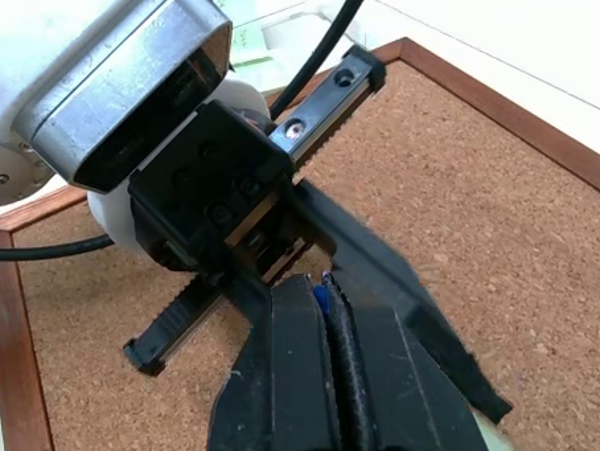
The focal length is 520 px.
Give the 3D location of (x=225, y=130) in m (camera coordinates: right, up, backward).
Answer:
(-0.019, 0.024, -0.132)

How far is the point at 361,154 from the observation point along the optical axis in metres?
0.282

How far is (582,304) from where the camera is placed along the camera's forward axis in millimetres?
206

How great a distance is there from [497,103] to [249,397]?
0.269m

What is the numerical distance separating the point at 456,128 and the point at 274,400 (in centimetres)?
25.0

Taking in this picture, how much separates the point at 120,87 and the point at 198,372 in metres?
0.144

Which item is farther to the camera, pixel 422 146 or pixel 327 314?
pixel 422 146

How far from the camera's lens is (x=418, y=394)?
0.064m

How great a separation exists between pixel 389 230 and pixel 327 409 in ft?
0.611

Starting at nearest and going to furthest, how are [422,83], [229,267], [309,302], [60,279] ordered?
[309,302] → [229,267] → [60,279] → [422,83]

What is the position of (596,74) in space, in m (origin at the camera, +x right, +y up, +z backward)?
(0.171, 0.087, -0.314)

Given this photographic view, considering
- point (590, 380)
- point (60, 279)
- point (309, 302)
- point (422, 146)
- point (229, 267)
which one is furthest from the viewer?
point (422, 146)

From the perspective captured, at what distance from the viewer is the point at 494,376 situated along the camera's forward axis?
191mm

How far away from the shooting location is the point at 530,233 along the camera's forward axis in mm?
232

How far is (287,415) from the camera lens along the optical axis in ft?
0.199

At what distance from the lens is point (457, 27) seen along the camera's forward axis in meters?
0.370

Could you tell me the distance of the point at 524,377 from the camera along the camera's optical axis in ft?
0.620

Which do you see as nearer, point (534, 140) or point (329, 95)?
point (329, 95)

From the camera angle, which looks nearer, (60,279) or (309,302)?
(309,302)

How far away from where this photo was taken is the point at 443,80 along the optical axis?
31.6 cm

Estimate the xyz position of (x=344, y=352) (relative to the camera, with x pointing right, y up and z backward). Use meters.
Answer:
(0.006, -0.018, -0.072)

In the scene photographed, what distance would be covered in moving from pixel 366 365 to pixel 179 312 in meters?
0.104

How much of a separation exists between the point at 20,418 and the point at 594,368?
0.725 feet
